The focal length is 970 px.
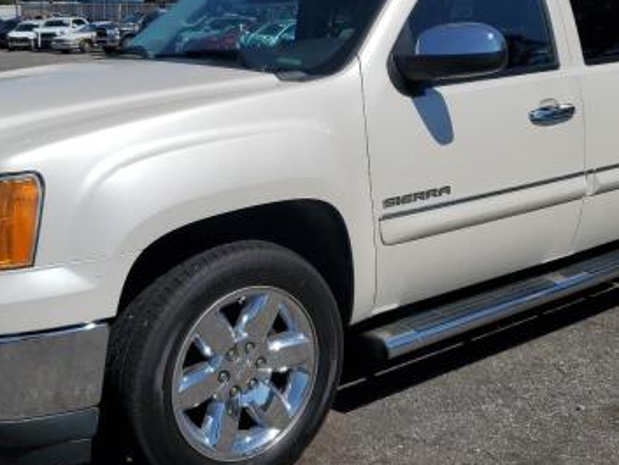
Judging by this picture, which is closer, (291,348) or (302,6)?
(291,348)

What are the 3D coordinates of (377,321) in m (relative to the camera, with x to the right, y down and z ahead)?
(0.28, 0.37, 4.03)

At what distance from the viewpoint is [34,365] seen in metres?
2.75

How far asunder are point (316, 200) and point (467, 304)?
0.93 meters

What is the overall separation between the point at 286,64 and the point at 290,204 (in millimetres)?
607

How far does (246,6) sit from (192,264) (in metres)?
1.59

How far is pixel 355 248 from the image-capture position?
136 inches

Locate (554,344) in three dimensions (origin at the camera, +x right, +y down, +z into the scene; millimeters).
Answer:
(1182, 540, 4648)

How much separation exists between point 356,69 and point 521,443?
60.1 inches

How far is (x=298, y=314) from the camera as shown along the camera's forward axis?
10.9ft

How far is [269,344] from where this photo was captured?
129 inches

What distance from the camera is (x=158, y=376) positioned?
294cm

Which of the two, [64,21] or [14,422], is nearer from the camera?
[14,422]

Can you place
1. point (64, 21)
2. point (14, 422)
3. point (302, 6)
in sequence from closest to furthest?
1. point (14, 422)
2. point (302, 6)
3. point (64, 21)

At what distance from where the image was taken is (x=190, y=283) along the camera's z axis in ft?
9.79

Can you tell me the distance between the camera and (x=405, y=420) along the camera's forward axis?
3871 millimetres

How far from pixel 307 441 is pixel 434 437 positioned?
0.54 m

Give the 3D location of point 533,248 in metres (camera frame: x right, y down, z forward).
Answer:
(0.96, 0.07, 4.13)

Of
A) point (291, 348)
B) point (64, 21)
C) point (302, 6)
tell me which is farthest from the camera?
point (64, 21)

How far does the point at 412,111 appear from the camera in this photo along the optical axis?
352cm

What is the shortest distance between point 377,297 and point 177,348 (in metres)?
0.91

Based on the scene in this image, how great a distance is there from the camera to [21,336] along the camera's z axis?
8.93 ft

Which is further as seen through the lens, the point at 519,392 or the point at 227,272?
the point at 519,392
